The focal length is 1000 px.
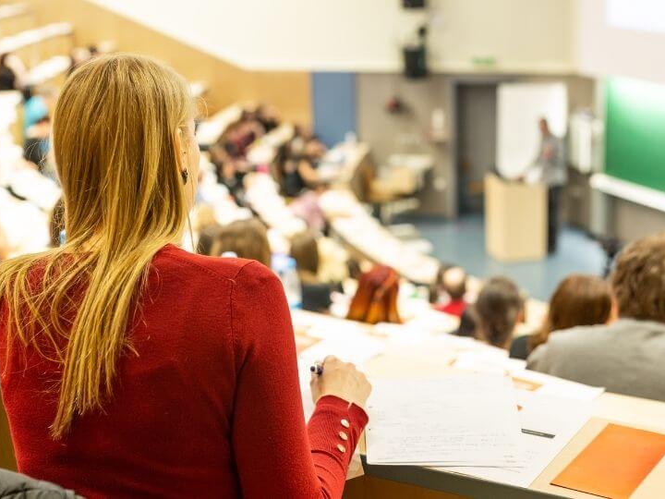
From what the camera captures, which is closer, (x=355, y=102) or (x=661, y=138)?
(x=661, y=138)

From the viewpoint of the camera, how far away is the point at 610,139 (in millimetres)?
11432

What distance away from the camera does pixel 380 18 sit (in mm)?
13117

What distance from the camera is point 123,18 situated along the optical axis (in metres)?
13.9

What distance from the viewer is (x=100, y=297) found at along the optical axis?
4.02 ft

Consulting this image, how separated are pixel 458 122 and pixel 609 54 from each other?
3.52m

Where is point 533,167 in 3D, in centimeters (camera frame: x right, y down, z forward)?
(235, -96, 1186)

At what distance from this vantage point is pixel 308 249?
5913 millimetres

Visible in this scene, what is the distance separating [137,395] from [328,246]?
7614 mm

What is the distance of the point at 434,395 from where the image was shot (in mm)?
1794

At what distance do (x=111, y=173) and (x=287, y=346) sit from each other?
0.31 metres

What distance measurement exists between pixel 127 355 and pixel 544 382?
3.39 feet

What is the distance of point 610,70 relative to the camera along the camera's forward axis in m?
10.4

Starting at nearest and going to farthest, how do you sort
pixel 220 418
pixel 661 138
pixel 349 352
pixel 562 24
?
pixel 220 418 → pixel 349 352 → pixel 661 138 → pixel 562 24

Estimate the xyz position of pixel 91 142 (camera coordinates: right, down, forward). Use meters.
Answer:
(-0.30, -0.13, 1.26)

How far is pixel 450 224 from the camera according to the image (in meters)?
13.4

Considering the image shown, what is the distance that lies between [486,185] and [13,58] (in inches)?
226

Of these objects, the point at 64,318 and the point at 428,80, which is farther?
the point at 428,80

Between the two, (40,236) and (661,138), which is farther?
(661,138)

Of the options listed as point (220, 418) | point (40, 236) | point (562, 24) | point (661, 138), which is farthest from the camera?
point (562, 24)

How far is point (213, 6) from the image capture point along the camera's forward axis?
44.9ft

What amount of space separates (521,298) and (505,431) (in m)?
3.26

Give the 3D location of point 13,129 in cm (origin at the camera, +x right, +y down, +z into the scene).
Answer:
(-337, -126, 1050)
